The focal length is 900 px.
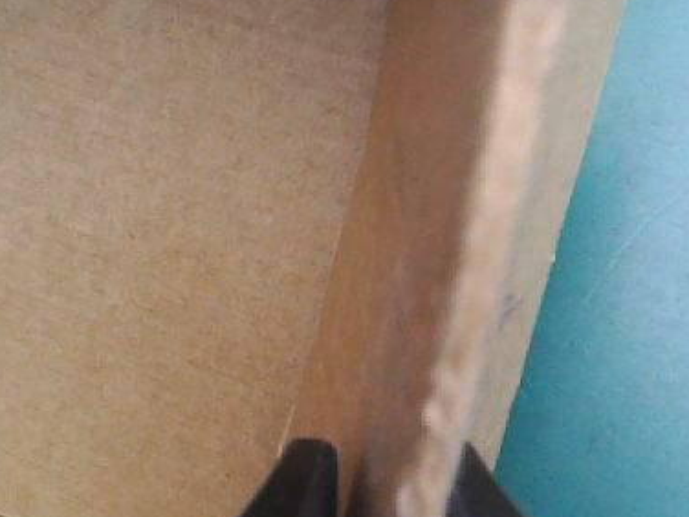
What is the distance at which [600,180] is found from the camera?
0.747ft

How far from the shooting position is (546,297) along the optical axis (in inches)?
8.86

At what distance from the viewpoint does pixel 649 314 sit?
8.61 inches

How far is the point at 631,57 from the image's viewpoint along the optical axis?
23.1 centimetres

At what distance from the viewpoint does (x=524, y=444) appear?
221 mm

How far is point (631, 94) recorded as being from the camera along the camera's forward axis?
0.229 metres

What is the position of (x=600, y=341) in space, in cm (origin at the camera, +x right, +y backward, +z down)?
(6.3, -22.1, 2.1)

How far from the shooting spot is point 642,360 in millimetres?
217

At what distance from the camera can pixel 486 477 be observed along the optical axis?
0.105 metres

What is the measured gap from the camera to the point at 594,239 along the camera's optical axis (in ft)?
0.740

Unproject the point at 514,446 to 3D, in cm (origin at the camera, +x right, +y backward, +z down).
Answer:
(4.2, -22.2, 4.6)

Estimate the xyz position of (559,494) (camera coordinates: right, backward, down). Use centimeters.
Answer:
(5.2, -21.7, 5.7)
